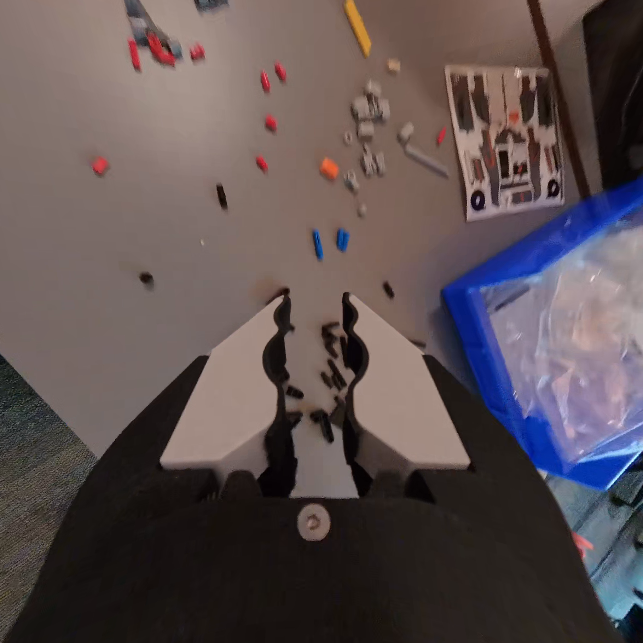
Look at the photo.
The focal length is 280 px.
The estimated depth of pixel (564, 510) from the camera is 167.5 centimetres.
The photo places pixel (406, 406) at a depth of 7.6 centimetres.
Comparing how far pixel (281, 127) and pixel (435, 149) are from the camera, the nearer is pixel (281, 127).
The nearer to the camera, of pixel (598, 535) and pixel (328, 172), is pixel (328, 172).
Pixel (639, 528) has a depth from the camera of 199.5 centimetres.
The distance separating pixel (328, 172) and pixel (435, 149) is roughly 12.6 centimetres.
